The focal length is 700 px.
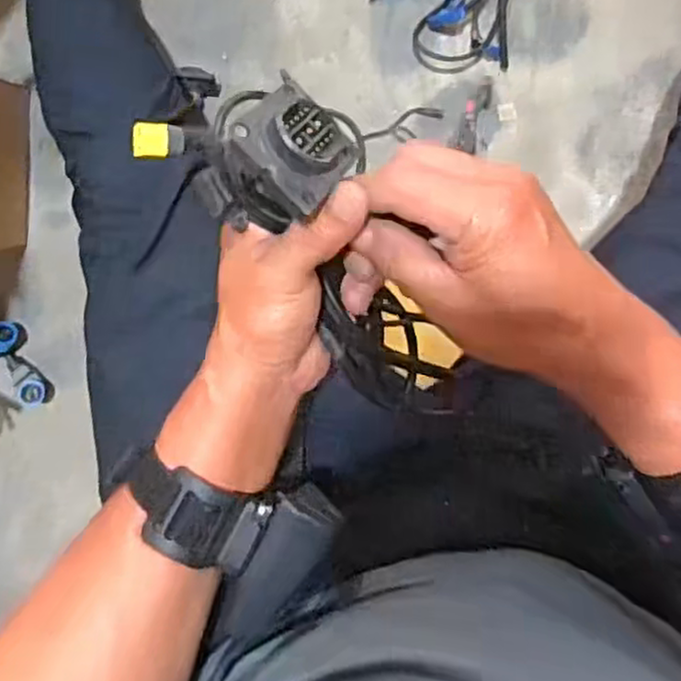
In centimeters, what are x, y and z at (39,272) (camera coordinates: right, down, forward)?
(-36.5, -8.8, 83.6)

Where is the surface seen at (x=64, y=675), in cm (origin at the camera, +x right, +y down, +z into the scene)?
(-12.0, 13.6, 33.8)

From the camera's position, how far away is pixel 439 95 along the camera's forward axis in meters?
0.790

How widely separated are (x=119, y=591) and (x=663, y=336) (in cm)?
26.5

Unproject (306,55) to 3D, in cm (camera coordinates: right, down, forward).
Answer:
(-4.0, -33.1, 75.8)

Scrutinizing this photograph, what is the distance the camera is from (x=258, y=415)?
36.2cm

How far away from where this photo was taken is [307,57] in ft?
2.491

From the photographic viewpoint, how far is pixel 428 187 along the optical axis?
30.2 cm

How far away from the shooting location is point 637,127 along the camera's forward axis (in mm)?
782

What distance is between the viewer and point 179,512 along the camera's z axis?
1.133 feet

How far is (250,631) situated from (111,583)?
6.7 cm

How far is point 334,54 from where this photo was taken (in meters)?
0.764

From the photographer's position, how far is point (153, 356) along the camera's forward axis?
532mm

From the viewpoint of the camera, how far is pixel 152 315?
52.7cm

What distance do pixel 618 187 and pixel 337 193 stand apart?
0.597 m

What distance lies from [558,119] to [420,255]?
0.550 meters
